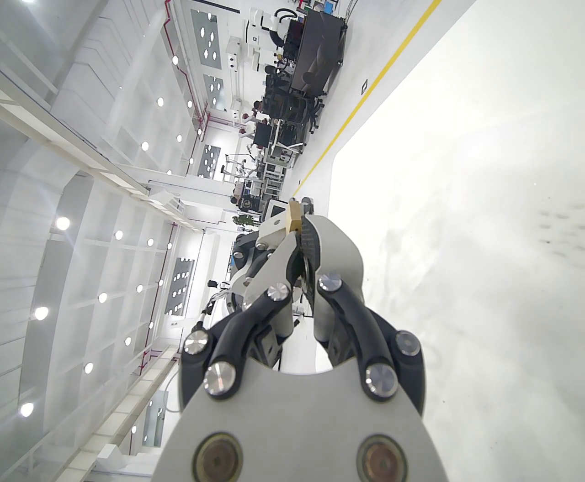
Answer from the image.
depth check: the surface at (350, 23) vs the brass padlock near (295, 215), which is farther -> the surface at (350, 23)
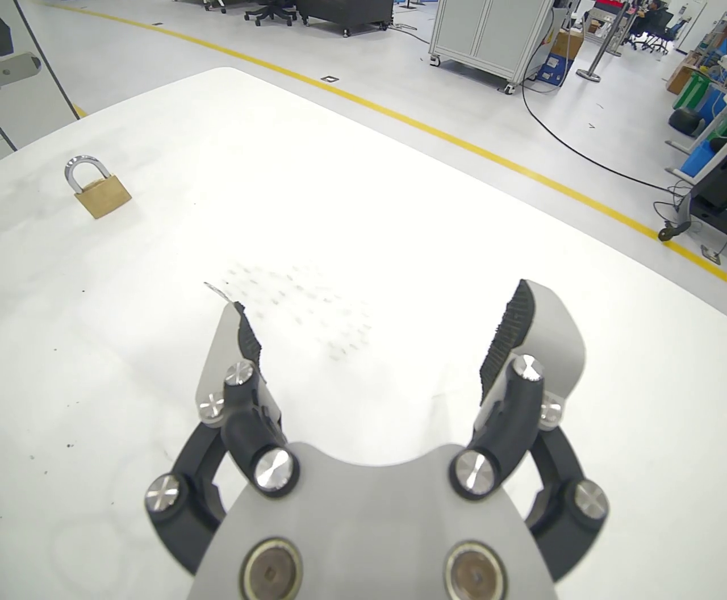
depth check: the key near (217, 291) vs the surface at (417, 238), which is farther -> the surface at (417, 238)
